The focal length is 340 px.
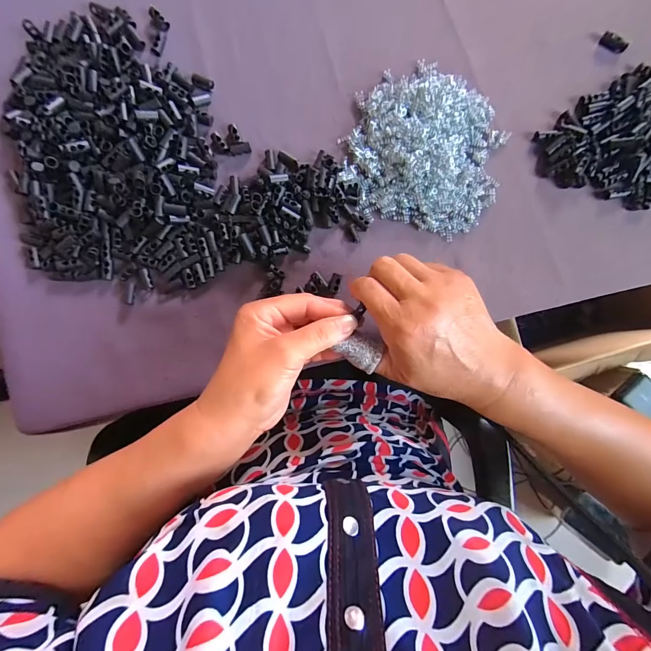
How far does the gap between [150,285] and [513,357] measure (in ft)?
0.999

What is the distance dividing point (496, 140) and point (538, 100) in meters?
0.062

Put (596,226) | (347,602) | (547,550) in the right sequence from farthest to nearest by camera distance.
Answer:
(596,226) → (547,550) → (347,602)

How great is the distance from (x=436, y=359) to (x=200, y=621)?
191mm

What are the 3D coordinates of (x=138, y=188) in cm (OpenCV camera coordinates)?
(-16.0, -11.8, 29.4)

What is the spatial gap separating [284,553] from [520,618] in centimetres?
12.6

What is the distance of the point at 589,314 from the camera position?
794 mm

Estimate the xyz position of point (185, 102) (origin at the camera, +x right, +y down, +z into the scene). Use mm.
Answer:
(-125, -198, 305)

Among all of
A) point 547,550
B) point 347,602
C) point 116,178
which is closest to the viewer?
point 347,602

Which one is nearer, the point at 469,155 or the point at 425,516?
the point at 425,516

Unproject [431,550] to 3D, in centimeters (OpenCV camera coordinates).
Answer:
(6.3, 13.4, 20.5)

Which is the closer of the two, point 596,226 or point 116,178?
point 116,178

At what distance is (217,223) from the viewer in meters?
0.306

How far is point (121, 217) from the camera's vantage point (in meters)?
0.298

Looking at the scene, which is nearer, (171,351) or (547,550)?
(547,550)

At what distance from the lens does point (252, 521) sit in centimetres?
20.3

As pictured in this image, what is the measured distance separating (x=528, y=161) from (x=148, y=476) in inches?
16.28

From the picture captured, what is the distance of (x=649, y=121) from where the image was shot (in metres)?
0.322

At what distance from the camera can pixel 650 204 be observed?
32.8cm

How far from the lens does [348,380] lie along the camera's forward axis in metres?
0.406

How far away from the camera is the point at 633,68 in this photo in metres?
0.330

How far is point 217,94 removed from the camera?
0.315m

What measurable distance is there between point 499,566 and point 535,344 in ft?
2.711
